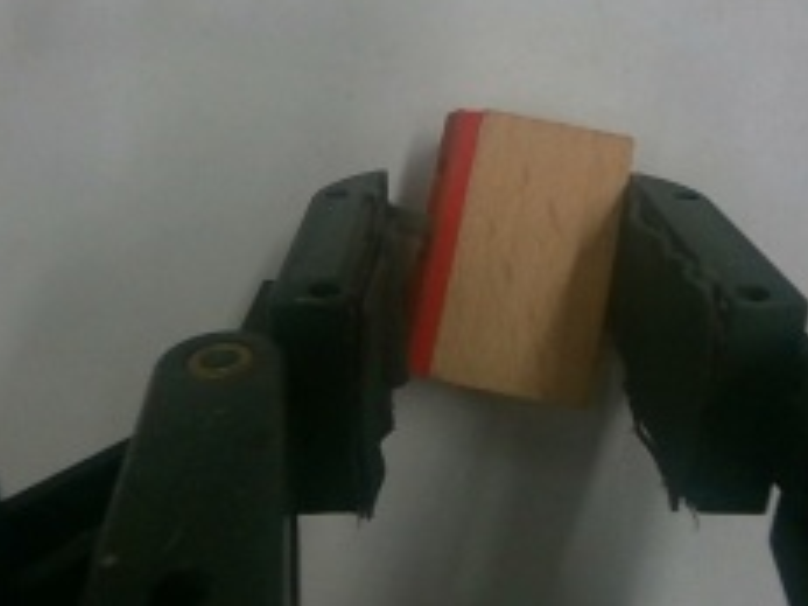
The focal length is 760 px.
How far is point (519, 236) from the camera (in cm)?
9.4
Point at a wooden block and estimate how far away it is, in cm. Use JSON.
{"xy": [533, 173], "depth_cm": 9.1}
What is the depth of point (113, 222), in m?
0.11
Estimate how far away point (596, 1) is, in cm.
11.8
